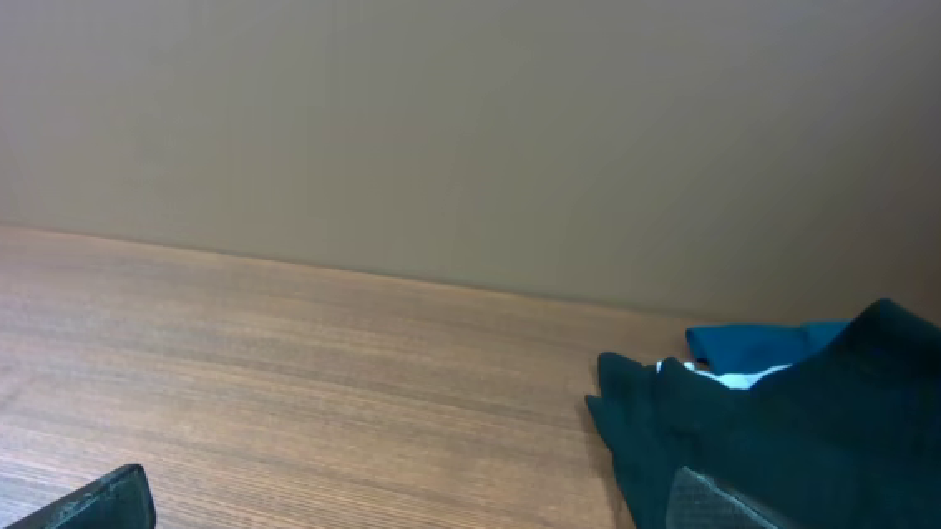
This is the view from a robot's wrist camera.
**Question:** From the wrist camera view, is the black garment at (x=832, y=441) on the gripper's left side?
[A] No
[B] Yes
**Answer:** A

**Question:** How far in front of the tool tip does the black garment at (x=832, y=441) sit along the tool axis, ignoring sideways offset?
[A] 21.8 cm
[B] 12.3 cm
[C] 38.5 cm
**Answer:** A

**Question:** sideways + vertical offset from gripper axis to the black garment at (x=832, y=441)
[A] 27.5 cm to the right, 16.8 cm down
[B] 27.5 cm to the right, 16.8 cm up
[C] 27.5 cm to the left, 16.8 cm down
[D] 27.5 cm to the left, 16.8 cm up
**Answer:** A

